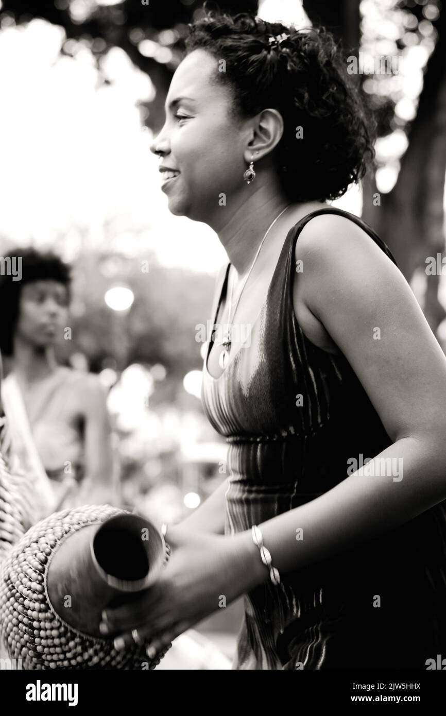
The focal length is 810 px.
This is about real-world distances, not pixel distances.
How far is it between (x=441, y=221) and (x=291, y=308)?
852 centimetres

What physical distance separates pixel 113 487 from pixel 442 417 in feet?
14.0

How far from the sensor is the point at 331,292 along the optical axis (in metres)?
1.56

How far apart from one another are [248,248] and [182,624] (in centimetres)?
98

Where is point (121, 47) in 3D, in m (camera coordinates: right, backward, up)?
(-1.04, -8.27, 3.18)

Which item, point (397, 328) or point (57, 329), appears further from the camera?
point (57, 329)

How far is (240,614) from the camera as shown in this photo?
7930 millimetres

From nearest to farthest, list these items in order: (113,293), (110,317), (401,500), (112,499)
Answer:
(401,500) < (112,499) < (113,293) < (110,317)

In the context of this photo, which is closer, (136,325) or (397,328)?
(397,328)

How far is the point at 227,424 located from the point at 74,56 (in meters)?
7.79

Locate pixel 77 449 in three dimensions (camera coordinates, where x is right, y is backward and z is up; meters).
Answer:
(-0.98, -5.44, -0.62)

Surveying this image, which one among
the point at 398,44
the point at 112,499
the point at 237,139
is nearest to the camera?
the point at 237,139

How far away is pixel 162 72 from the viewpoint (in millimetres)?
8117

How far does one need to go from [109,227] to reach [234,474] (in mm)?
15776

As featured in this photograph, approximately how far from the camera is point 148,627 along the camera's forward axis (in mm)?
1367

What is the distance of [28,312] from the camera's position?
535 cm

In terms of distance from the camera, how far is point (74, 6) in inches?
328

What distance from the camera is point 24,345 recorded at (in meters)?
5.45

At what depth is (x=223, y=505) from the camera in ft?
7.23

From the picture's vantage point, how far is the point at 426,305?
9367 mm

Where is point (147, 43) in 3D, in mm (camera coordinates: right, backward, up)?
(-768, -8164, 3185)

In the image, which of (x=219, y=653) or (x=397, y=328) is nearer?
(x=397, y=328)

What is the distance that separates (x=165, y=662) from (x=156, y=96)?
699cm
